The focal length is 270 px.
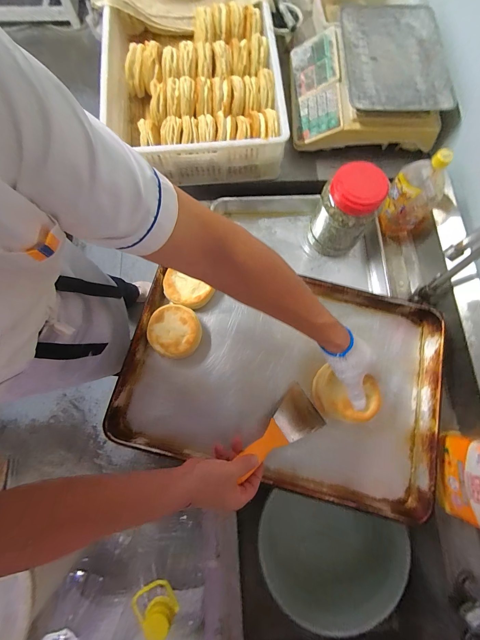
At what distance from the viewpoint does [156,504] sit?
36.3 cm

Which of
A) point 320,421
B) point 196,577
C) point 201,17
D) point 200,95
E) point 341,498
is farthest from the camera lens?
point 196,577

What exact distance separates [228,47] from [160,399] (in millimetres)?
886

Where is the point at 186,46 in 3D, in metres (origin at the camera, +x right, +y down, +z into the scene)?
(-0.134, -0.687, 0.672)

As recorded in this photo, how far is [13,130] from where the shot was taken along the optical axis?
17.6 cm

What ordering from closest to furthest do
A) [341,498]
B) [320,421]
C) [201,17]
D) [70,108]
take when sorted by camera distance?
1. [70,108]
2. [341,498]
3. [320,421]
4. [201,17]

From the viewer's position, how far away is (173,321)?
1.811 ft

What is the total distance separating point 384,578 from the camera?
0.594 m

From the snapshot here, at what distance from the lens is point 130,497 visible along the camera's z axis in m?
0.369

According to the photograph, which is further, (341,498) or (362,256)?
(362,256)

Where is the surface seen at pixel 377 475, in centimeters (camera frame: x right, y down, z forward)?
(26.9, 30.5, 52.3)

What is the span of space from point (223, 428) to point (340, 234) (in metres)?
0.474

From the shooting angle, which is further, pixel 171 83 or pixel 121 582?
pixel 121 582

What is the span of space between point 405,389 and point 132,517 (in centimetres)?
55.0

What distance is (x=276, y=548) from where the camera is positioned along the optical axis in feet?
2.114

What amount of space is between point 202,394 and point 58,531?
0.936 feet

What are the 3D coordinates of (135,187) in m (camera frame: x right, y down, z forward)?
(-0.090, -0.115, 0.232)

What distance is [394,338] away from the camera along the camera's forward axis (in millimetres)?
582

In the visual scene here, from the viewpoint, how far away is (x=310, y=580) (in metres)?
0.620

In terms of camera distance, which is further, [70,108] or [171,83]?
[171,83]

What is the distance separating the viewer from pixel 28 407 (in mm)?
1388

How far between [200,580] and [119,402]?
1.028 m

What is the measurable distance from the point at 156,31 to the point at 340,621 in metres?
1.625
